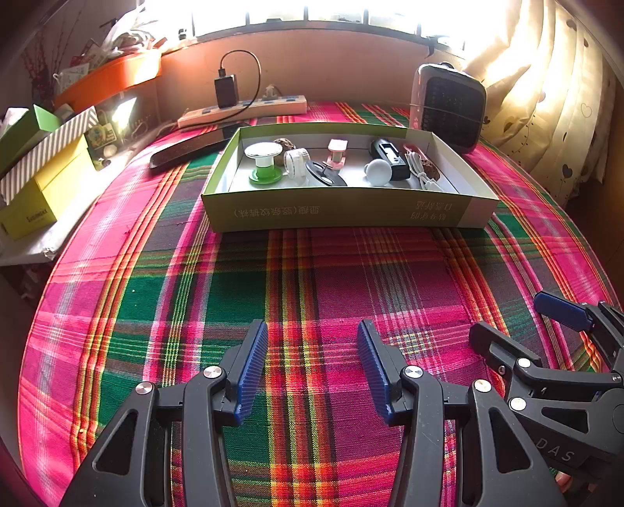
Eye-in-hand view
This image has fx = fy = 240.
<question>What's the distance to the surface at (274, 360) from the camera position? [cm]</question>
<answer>11.6 centimetres</answer>
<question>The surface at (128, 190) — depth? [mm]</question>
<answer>231 millimetres</answer>
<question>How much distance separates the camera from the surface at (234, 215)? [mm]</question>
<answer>160 millimetres</answer>
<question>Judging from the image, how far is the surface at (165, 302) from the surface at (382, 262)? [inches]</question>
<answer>5.8 inches</answer>
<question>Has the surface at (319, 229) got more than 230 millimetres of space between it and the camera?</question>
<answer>No</answer>
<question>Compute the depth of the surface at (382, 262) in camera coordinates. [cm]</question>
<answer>15.7 centimetres</answer>
